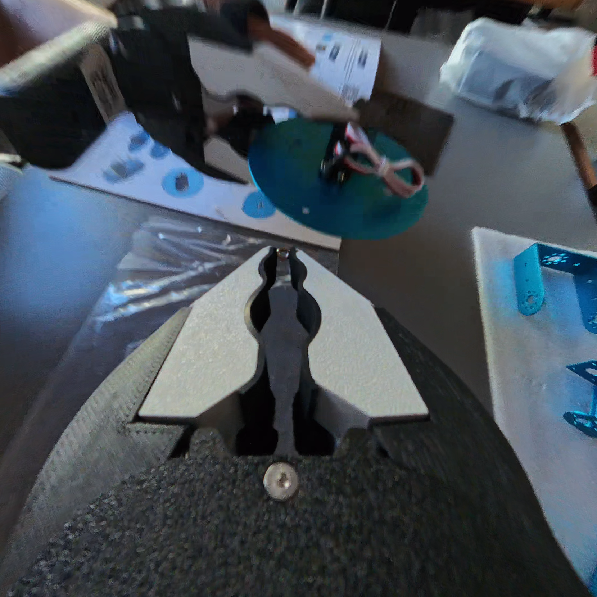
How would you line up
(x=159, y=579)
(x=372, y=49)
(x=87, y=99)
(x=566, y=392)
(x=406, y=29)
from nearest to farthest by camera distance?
1. (x=159, y=579)
2. (x=87, y=99)
3. (x=566, y=392)
4. (x=372, y=49)
5. (x=406, y=29)

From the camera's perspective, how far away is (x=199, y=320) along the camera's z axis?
0.294 feet

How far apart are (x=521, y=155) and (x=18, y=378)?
1.771 feet

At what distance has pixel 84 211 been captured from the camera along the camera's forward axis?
0.815 ft

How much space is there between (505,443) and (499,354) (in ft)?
0.687

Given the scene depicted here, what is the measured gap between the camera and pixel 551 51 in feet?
1.136

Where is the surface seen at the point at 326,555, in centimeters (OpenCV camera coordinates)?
(0.4, 3.7, 4.4)

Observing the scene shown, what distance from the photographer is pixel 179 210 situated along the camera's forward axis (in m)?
0.262

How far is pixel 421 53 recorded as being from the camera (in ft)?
1.427

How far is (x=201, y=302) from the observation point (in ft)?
0.318

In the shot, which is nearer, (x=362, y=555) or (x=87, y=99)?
(x=362, y=555)

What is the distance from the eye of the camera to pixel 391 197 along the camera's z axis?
18.4cm

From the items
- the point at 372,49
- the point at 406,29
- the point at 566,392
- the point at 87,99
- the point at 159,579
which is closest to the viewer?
the point at 159,579

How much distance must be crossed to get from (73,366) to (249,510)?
21.1 centimetres

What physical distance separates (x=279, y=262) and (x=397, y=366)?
0.614ft

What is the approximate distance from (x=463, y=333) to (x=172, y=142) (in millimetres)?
272

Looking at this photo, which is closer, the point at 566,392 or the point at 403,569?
the point at 403,569

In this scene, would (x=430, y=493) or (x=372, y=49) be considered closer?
(x=430, y=493)

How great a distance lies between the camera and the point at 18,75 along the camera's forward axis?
129 millimetres

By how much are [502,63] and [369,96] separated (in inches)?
6.68

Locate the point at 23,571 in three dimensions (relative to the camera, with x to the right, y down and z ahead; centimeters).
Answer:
(-4.1, 4.0, 4.4)

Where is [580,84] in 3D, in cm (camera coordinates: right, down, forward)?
(34.4, -26.5, 35.5)

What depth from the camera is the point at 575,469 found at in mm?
209
